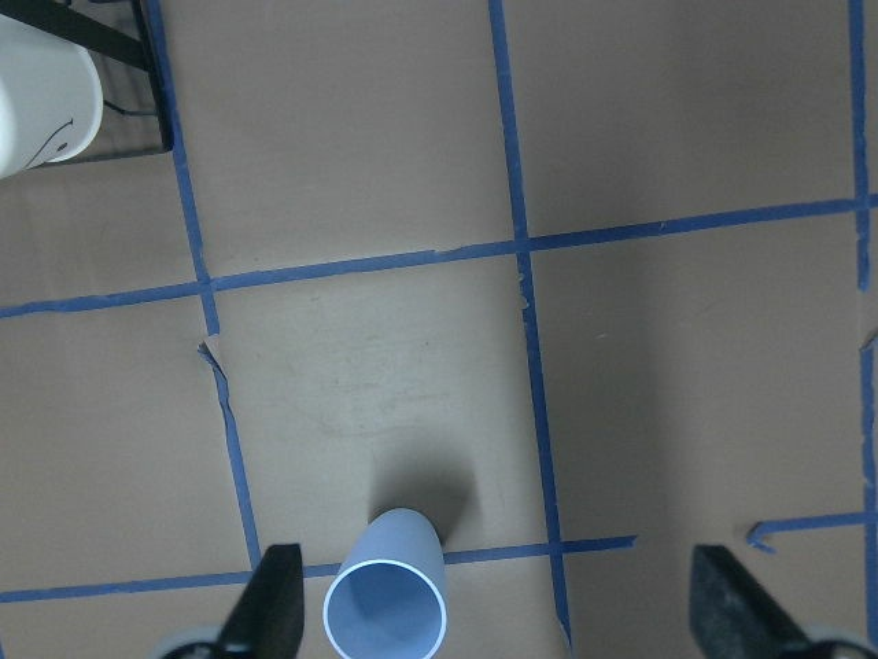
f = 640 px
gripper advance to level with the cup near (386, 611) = 27.8 centimetres
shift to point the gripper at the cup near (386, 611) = left by 5.5 centimetres, down by 17.6 centimetres
